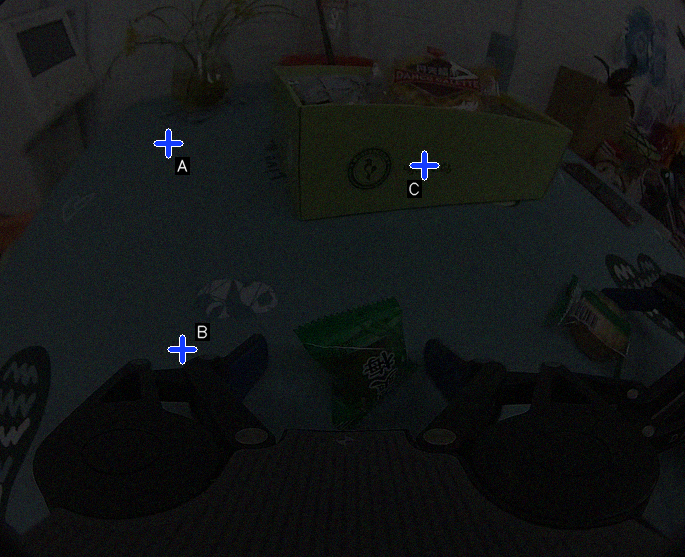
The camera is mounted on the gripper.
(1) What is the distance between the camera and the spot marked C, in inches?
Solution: 9.4 inches
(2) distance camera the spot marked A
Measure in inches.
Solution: 13.3 inches
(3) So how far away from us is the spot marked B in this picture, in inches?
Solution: 6.2 inches
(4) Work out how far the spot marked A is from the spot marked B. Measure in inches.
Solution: 12.0 inches
